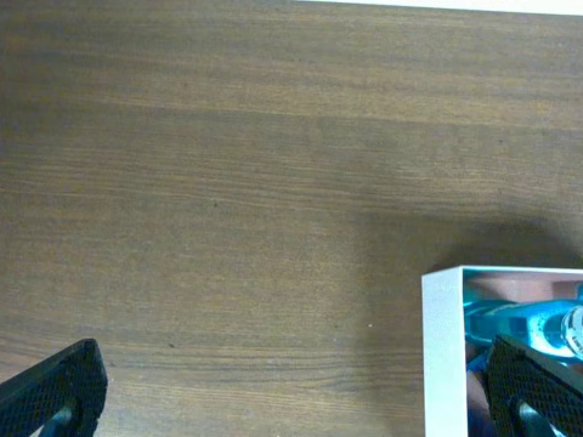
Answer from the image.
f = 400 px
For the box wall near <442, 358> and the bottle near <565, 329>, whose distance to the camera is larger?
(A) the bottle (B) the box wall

B

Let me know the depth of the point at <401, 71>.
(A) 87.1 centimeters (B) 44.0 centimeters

B

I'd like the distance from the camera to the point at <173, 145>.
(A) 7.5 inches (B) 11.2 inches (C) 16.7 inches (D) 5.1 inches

C

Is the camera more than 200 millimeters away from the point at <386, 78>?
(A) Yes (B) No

A

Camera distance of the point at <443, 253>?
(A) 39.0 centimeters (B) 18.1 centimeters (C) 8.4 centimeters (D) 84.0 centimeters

A

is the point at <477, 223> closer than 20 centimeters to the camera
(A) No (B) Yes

A

